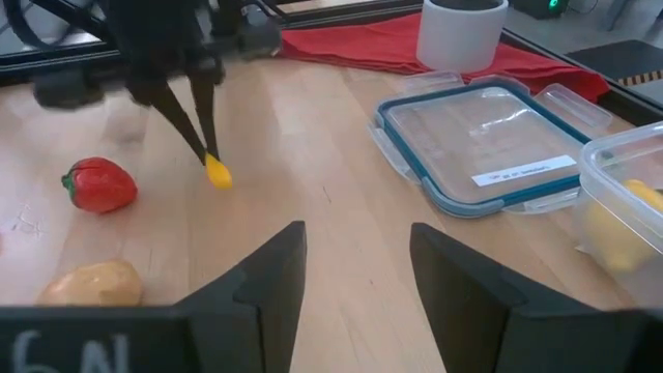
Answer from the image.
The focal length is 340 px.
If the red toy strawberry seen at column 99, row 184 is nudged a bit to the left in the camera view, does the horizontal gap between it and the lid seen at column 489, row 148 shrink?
no
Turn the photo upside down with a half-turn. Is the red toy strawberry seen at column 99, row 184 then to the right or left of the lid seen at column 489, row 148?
right
